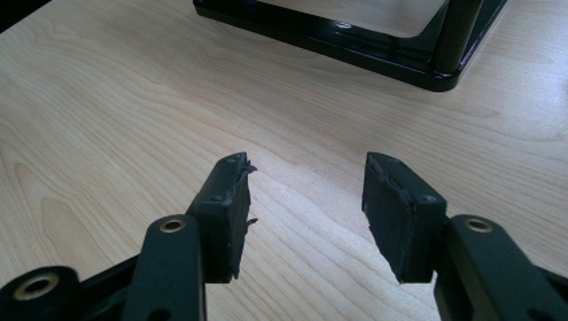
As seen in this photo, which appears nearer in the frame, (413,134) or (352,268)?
(352,268)

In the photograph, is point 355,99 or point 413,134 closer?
point 413,134

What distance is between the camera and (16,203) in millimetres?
223

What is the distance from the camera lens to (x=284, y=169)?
0.625ft

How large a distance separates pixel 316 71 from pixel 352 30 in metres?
0.044

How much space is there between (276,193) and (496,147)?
0.132 m

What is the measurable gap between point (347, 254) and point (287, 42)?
18.6 centimetres

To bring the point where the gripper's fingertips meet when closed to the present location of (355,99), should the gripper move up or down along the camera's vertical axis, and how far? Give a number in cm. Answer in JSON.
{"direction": "up", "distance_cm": 5.0}

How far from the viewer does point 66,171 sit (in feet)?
0.756

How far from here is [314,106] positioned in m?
0.213

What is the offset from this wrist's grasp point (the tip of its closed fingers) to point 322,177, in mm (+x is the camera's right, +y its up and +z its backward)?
(15, -4, -69)

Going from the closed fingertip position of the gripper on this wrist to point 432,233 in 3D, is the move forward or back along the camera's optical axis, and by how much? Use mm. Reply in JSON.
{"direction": "back", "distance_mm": 41}

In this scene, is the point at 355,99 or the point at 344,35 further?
the point at 344,35

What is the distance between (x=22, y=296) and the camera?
0.164ft

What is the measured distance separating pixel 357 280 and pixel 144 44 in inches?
11.92

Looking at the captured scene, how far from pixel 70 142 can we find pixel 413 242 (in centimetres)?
28.0

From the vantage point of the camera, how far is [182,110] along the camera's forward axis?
240 millimetres

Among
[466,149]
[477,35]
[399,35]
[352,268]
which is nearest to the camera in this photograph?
[352,268]

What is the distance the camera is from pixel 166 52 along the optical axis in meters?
0.288

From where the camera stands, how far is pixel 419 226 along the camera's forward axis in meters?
0.071

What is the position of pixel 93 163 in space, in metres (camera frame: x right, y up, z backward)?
(-0.150, -0.003, -0.229)

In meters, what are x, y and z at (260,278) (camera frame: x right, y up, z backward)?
(-0.012, -0.065, -0.158)

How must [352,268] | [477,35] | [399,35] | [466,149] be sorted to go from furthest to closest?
1. [399,35]
2. [477,35]
3. [466,149]
4. [352,268]

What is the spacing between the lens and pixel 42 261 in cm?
19.2

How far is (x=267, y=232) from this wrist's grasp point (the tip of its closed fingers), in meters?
0.071

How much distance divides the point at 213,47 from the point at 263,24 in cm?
5.3

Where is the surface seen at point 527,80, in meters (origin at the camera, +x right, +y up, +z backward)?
(0.158, 0.052, -0.187)
